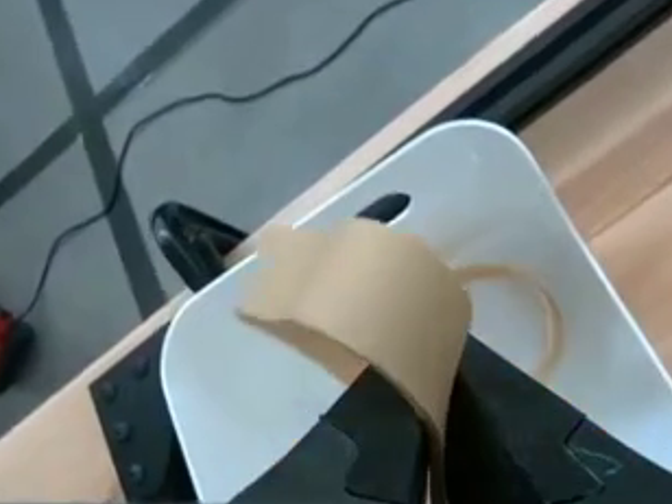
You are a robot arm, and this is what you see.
Prompt: Depth of point (537, 485) from the viewer?
Response: 0.06 m

Prompt: Depth of point (300, 86) from the viewer?
Response: 1.43 m

Prompt: Depth of point (343, 195) from the viewer?
Response: 0.22 m

Prompt: Depth of point (156, 260) from the viewer?
Response: 1.51 m

Prompt: Depth of point (147, 188) from the viewer?
Response: 1.58 m

Prompt: Depth of point (90, 271) from the viewer?
Response: 1.60 m

Prompt: In this photo, does point (180, 149) lie less than 1 m from the point the shot was taken from?
Response: no

Prompt: What distance separates point (156, 260) from point (90, 271)?
Response: 0.19 m

